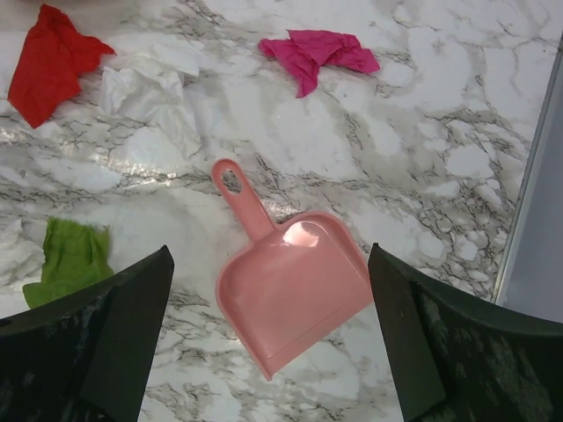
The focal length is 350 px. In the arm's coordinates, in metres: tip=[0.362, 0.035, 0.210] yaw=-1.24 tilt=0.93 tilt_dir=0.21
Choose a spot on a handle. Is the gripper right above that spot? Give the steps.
Handle: at (244, 204)
Where the gripper would land: (249, 244)
Gap right in the picture ~ -0.003 m
Gap up in the picture ~ 0.036 m
Picture right, in the arm's axes = (cos(yaw), sin(yaw)) = (cos(-1.24), sin(-1.24)) = (0.325, -0.946)
Picture up, in the arm's axes = (-sin(yaw), cos(yaw)) = (0.946, 0.325)
Move = gap right * picture right + gap up * picture up = -0.003 * (0.325, -0.946) + 0.036 * (0.946, 0.325) = (0.033, 0.015) m
Target = tip + move = (0.362, 0.035) + (0.033, 0.015) = (0.395, 0.050) m
Distance to move = sqrt(0.033**2 + 0.015**2) = 0.036 m
Lined up (within 0.02 m)? 0.036 >= 0.02, so no
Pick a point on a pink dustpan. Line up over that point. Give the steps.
Pink dustpan: at (297, 281)
Where the gripper would land: (249, 244)
Gap right in the picture ~ 0.050 m
Gap up in the picture ~ -0.039 m
Picture right, in the arm's axes = (cos(yaw), sin(yaw)) = (cos(-1.24), sin(-1.24)) = (0.325, -0.946)
Picture up, in the arm's axes = (-sin(yaw), cos(yaw)) = (0.946, 0.325)
Move = gap right * picture right + gap up * picture up = 0.050 * (0.325, -0.946) + (-0.039) * (0.946, 0.325) = (-0.021, -0.060) m
Target = tip + move = (0.362, 0.035) + (-0.021, -0.060) = (0.341, -0.025) m
Distance to move = sqrt((-0.021)**2 + (-0.060)**2) = 0.064 m
Lined up before the move (within 0.02 m)? 0.064 >= 0.02, so no
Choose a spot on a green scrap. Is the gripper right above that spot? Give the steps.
Green scrap: at (75, 248)
Where the gripper would land: (249, 244)
Gap right in the picture ~ -0.157 m
Gap up in the picture ~ -0.001 m
Picture right, in the arm's axes = (cos(yaw), sin(yaw)) = (cos(-1.24), sin(-1.24)) = (0.325, -0.946)
Picture up, in the arm's axes = (-sin(yaw), cos(yaw)) = (0.946, 0.325)
Move = gap right * picture right + gap up * picture up = -0.157 * (0.325, -0.946) + (-0.001) * (0.946, 0.325) = (-0.052, 0.148) m
Target = tip + move = (0.362, 0.035) + (-0.052, 0.148) = (0.310, 0.183) m
Distance to move = sqrt((-0.052)**2 + 0.148**2) = 0.157 m
Lined up (within 0.02 m)? 0.157 >= 0.02, so no
